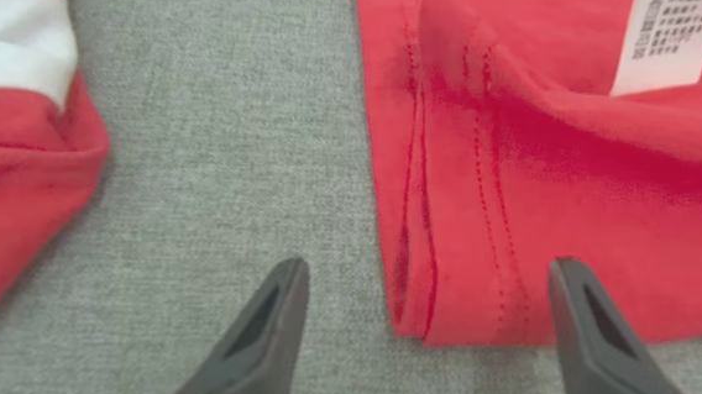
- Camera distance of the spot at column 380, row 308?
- Around 12 cm.
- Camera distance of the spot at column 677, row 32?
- Around 13 cm.
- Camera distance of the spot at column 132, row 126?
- Around 14 cm.
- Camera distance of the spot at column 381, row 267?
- Around 12 cm.
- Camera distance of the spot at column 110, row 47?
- Around 16 cm.
